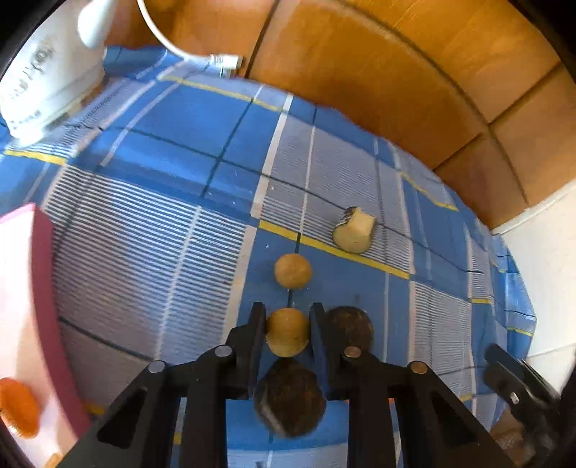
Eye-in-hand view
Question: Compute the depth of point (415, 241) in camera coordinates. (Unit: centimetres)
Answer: Approx. 23.5 centimetres

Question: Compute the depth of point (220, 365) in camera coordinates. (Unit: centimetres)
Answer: Approx. 6.9 centimetres

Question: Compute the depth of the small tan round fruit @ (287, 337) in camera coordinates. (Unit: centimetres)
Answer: Approx. 10.9 centimetres

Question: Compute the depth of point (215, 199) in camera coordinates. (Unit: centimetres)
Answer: Approx. 15.3 centimetres

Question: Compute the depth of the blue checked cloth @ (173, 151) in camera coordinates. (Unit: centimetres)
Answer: Approx. 15.1 centimetres

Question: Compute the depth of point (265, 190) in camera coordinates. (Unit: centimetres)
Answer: Approx. 17.5 centimetres

